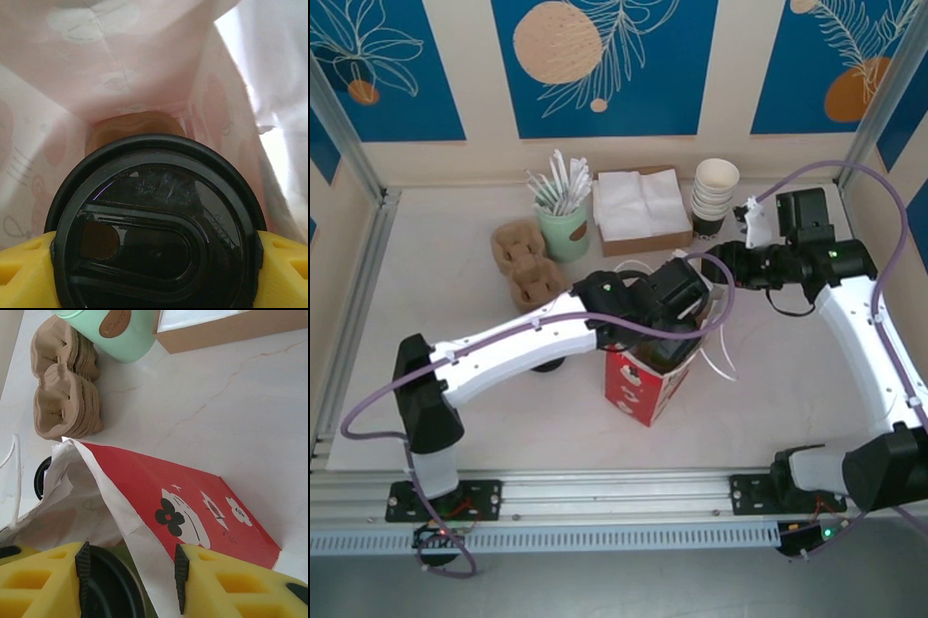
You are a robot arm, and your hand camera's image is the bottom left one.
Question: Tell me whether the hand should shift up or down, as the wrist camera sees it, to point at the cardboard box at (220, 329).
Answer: up

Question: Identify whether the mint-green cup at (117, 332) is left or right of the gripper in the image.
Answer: left

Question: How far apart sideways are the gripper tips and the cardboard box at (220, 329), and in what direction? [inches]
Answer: right: 4.5

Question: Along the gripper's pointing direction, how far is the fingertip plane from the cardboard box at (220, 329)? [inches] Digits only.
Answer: 11.8

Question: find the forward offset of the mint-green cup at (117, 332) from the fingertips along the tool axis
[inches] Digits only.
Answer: 13.9

